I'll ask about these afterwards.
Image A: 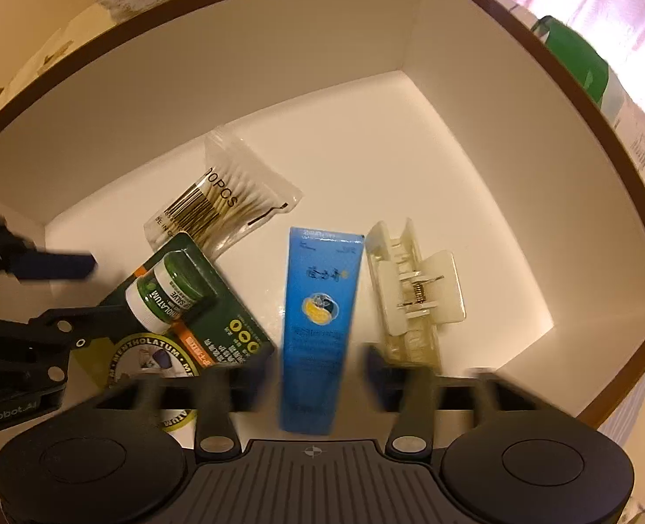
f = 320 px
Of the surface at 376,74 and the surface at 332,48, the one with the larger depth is the surface at 376,74.
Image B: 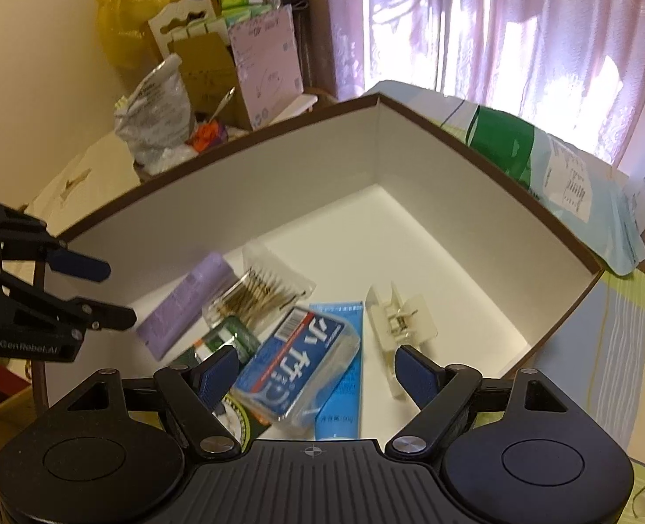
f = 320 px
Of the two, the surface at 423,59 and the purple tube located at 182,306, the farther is the surface at 423,59.
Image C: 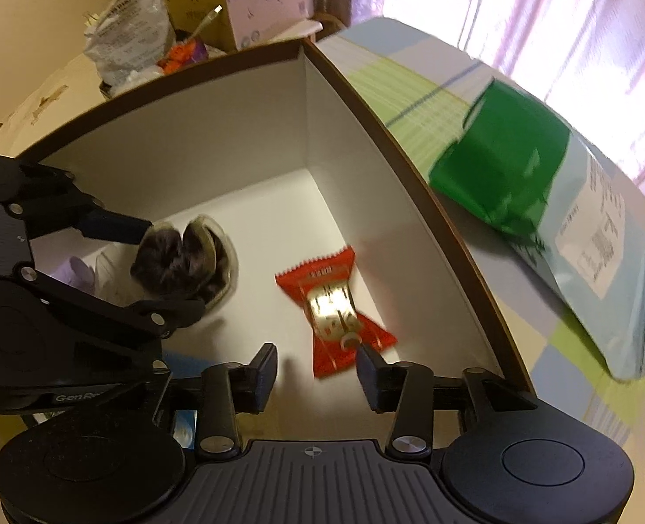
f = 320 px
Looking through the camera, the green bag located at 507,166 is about 0.18 meters away.
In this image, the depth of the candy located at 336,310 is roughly 0.18 meters.
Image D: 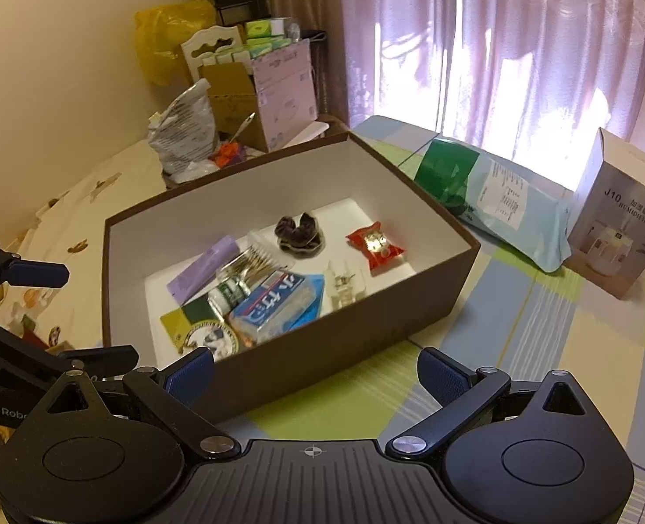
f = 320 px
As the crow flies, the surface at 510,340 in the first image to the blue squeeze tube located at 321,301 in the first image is 0.13 meters.
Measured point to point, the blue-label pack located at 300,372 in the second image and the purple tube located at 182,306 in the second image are 0.14 meters apart.
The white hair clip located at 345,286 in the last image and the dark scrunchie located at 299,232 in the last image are 0.11 meters apart.
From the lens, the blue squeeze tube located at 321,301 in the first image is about 0.18 meters away.
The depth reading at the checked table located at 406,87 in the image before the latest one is 0.30 meters.
